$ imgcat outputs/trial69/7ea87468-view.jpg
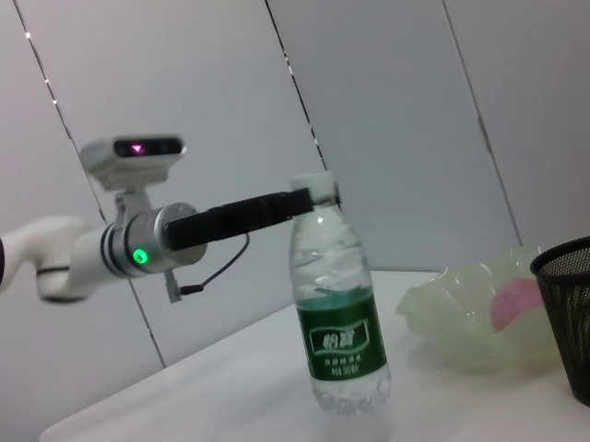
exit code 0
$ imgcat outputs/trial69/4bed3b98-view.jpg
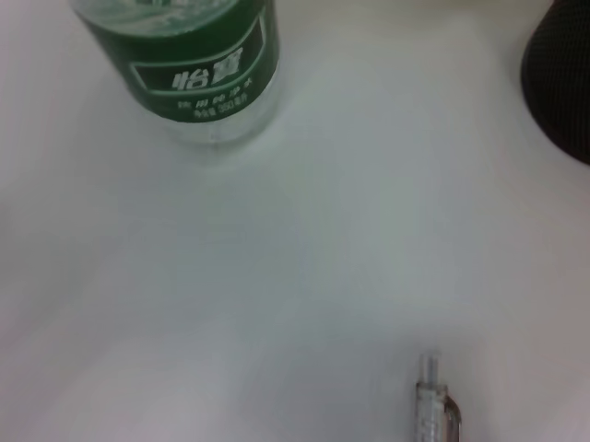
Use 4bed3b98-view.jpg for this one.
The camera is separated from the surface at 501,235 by 217mm.
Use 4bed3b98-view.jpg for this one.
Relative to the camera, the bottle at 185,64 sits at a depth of 162mm.
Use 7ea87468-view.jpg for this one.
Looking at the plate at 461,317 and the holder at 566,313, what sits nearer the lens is the holder.
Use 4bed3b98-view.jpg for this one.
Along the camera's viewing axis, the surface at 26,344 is 208mm out.
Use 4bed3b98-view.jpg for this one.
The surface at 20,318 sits 211mm from the camera.
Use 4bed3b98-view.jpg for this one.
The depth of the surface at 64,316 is 211mm.
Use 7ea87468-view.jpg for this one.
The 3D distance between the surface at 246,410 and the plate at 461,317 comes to 262mm.
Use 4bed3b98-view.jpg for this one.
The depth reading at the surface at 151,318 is 210mm.
